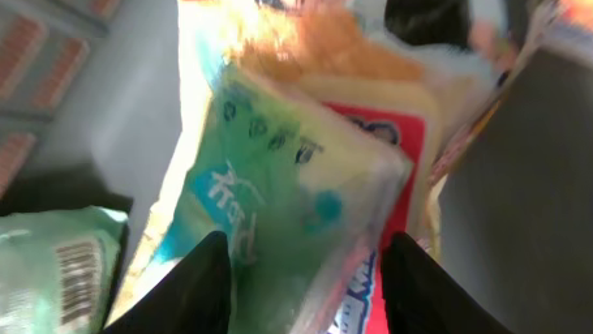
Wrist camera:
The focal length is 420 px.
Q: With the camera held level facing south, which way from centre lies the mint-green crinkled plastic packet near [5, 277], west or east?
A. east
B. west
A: A
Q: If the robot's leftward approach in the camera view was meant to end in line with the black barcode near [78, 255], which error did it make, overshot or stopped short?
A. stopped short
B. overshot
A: A
